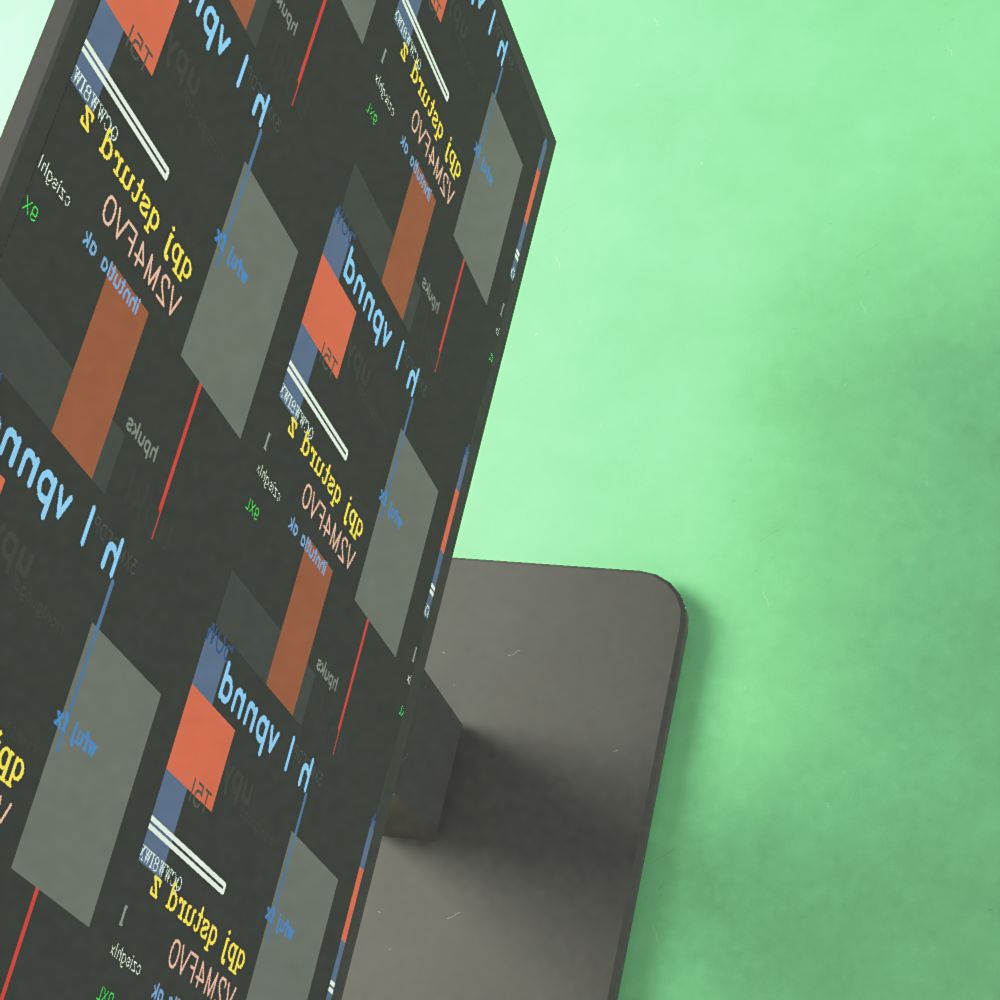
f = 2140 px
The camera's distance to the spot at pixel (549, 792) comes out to ninety-one centimetres.
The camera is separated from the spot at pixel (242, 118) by sixty-eight centimetres.
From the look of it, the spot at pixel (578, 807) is ninety centimetres from the camera.
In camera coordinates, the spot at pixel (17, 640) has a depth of fifty-eight centimetres.
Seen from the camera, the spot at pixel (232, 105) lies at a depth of sixty-eight centimetres.
